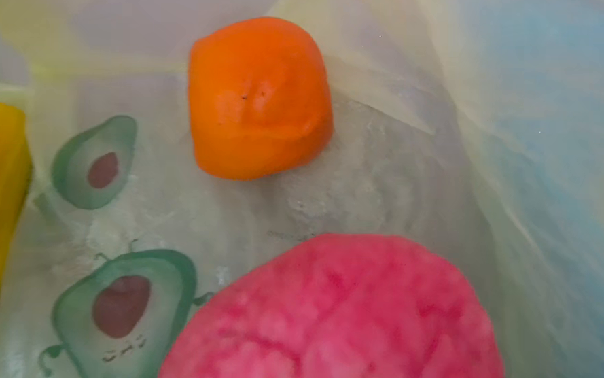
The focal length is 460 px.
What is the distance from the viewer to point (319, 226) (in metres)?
0.192

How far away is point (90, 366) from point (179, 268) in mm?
43

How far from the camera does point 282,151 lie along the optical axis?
0.173m

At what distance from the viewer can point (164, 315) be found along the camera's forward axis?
0.183 metres

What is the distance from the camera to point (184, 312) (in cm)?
18.3

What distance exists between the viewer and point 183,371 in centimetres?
7.3

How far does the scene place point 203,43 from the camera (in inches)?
7.03

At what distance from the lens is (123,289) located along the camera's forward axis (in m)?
0.189

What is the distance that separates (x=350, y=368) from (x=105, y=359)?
0.141 metres

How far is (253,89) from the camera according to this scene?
0.167 meters

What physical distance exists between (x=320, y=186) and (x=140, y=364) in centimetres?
9.2

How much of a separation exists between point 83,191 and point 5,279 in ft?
0.145

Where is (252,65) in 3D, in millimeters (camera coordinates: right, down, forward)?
(-18, -43, 168)

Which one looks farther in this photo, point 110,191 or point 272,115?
point 110,191

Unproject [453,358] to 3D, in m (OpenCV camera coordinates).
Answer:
(0.023, 0.023, 0.070)

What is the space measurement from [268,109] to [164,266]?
7.4 cm

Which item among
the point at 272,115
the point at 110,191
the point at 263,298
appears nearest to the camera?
the point at 263,298

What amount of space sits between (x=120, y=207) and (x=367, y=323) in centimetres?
15.9

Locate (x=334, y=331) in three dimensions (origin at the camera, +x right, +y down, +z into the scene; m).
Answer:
(0.005, 0.019, 0.069)

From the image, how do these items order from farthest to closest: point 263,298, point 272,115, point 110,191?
point 110,191 > point 272,115 > point 263,298

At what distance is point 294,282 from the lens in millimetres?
76
